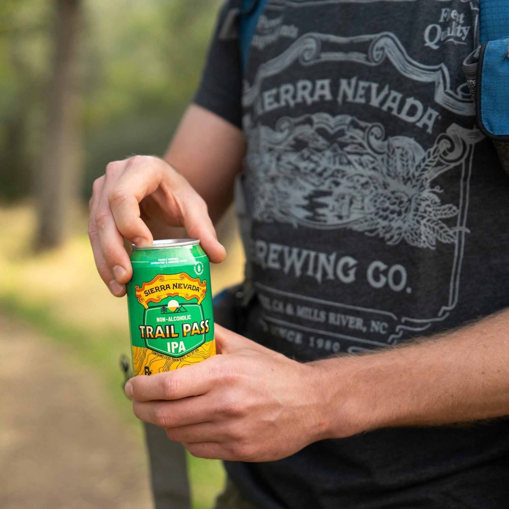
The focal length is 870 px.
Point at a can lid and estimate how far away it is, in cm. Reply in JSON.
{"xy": [168, 244], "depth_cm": 68.2}
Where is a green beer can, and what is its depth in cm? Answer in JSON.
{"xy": [170, 306], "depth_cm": 66.6}
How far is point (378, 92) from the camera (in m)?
0.757
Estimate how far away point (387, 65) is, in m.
0.751
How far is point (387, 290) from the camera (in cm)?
75.5
